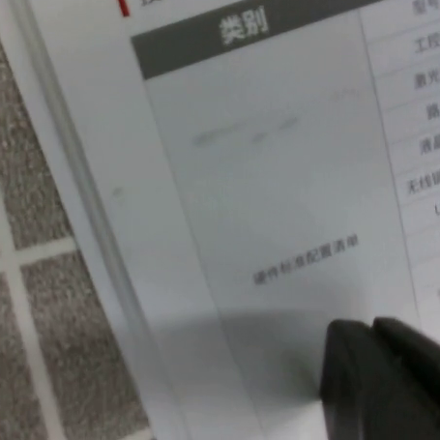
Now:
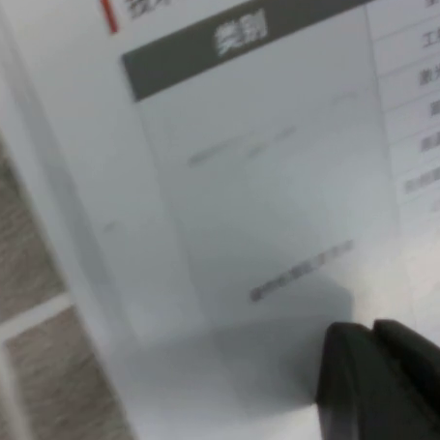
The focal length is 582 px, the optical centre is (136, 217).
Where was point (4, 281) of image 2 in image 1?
[22, 208]
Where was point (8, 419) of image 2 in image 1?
[20, 338]
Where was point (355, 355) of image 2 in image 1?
on the gripper
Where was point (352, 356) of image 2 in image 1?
on the gripper
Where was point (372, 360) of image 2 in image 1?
on the gripper
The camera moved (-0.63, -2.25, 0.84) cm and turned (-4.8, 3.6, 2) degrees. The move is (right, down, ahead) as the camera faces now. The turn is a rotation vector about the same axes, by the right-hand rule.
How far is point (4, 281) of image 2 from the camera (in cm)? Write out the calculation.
In image 1: (22, 208)
Lens distortion: small
Corrected for the turn = (22, 208) rotated by (4.8, -3.6, -2) degrees = (-18, 163)
Disparity in y = 163 - 281 = -118 px
Pixels from centre = 163 - 217 = -54 px
Depth = (focal length × move down - pixels from centre × move ahead) / disparity = (582 × (-2.25) - (-54) × 0.84) / (-118) = (-1309.5 - (-45.36)) / (-118) = -1264.14 / (-118) = 10.7 cm
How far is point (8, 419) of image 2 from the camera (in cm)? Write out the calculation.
In image 1: (20, 338)
Lens distortion: small
Corrected for the turn = (20, 338) rotated by (4.8, -3.6, -2) degrees = (-13, 294)
Disparity in y = 294 - 419 = -125 px
Pixels from centre = 294 - 217 = 77 px
Depth = (focal length × move down - pixels from centre × move ahead) / disparity = (582 × (-2.25) - 77 × 0.84) / (-125) = (-1309.5 - 64.68) / (-125) = -1374.18 / (-125) = 11.0 cm
